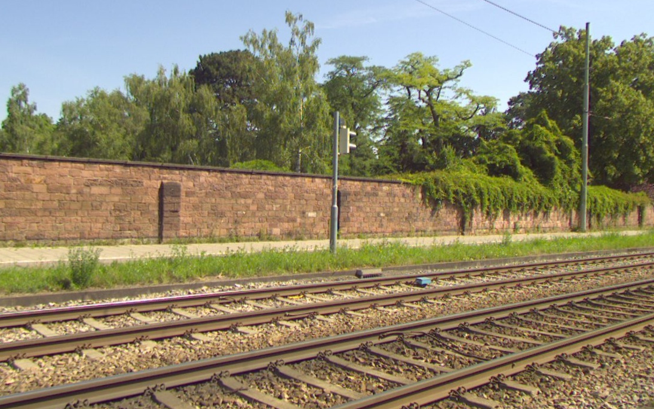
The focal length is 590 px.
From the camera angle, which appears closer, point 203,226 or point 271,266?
point 271,266

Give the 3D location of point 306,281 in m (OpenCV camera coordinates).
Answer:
(-0.39, 1.36, 10.92)

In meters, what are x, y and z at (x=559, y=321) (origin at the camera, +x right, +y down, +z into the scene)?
(3.10, 1.52, 8.35)

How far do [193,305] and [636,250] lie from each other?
19852 millimetres

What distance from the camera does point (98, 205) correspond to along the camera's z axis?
14229 mm

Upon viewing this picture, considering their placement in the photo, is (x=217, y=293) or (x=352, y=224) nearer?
(x=217, y=293)

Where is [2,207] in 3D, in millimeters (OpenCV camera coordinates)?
(-7241, 54, 12569)

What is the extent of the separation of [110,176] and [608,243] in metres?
17.4

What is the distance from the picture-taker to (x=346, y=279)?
11.8 metres

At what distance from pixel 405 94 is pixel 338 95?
88.5ft

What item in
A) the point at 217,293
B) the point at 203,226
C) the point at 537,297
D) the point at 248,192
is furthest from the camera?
the point at 248,192

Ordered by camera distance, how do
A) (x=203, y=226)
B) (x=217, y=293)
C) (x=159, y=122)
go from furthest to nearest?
(x=159, y=122)
(x=203, y=226)
(x=217, y=293)

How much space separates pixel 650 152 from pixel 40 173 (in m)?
48.6

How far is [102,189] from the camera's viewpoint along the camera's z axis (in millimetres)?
14308

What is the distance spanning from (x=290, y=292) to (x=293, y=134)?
29.1 metres

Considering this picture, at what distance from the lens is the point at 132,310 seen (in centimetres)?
767

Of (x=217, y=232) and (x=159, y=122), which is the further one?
(x=159, y=122)

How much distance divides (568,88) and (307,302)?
55332 millimetres

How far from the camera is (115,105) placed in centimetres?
6328

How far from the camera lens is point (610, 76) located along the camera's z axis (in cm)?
5033

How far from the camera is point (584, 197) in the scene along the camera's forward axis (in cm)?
3593

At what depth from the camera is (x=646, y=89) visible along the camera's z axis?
58.4m

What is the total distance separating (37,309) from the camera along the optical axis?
22.3 feet
